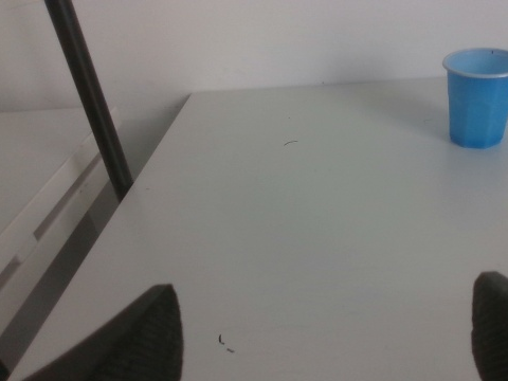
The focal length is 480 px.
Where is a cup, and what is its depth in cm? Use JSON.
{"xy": [481, 116], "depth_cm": 43.5}
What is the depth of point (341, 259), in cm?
33.8
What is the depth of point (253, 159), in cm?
47.4
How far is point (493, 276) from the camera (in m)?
0.111
